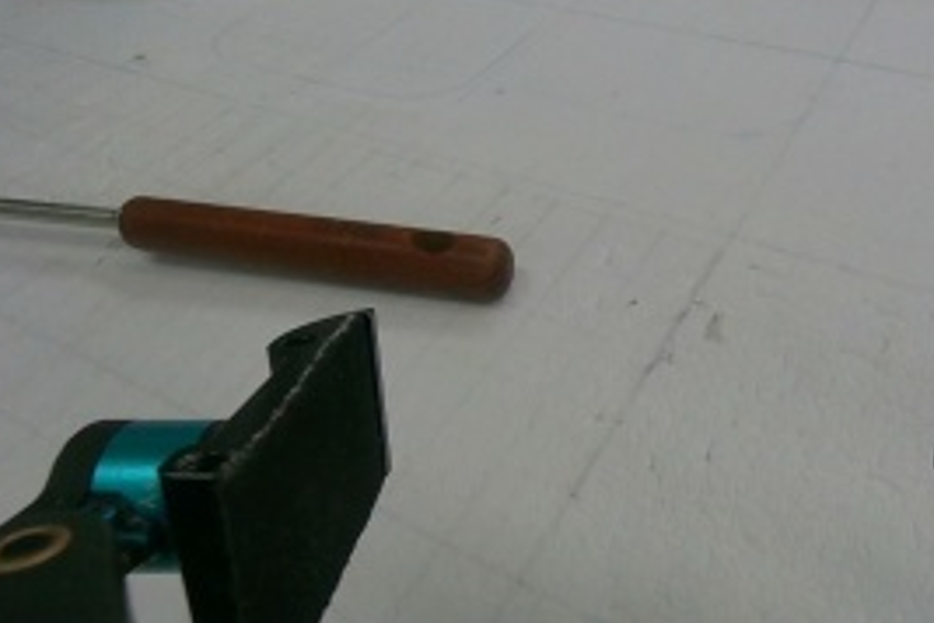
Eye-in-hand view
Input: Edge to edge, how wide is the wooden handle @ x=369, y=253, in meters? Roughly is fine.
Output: 0.02
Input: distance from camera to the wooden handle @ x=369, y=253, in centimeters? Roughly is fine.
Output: 22
